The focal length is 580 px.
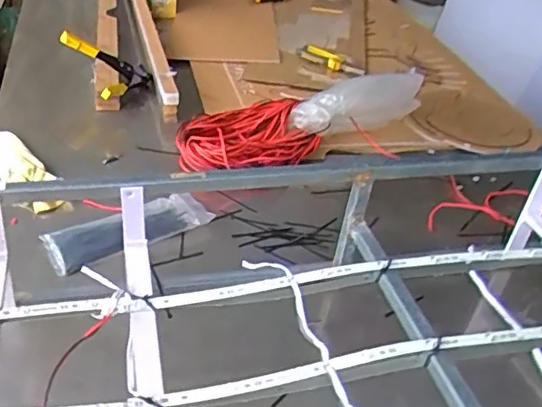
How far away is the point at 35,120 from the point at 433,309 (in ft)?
3.351

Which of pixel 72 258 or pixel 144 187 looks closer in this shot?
pixel 144 187

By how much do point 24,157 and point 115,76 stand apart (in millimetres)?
387

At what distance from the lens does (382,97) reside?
1277 millimetres

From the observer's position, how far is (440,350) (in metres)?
0.680

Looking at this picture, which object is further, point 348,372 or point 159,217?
point 159,217

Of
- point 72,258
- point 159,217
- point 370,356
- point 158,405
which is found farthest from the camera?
point 159,217

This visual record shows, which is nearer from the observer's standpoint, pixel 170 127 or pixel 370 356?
pixel 370 356

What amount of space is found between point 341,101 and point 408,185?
0.694ft

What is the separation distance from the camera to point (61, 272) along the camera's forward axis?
860mm

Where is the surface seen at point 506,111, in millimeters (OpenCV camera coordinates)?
(560, -222, 1465)

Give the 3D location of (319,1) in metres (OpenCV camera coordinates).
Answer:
(0.180, -0.756, 2.211)

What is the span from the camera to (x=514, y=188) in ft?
3.832

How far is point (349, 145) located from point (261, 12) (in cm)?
82.3

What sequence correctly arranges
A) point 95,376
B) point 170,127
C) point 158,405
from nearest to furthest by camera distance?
point 158,405 → point 95,376 → point 170,127

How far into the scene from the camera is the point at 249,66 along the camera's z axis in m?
1.609

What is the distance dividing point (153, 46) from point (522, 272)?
102.2 centimetres

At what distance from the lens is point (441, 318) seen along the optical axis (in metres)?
0.929

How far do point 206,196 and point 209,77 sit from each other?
591 millimetres

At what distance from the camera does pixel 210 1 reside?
1858 mm

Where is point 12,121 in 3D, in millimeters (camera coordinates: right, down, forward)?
(-646, -206, 1408)

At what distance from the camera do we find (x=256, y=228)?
3.353ft

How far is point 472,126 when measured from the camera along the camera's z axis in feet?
4.612
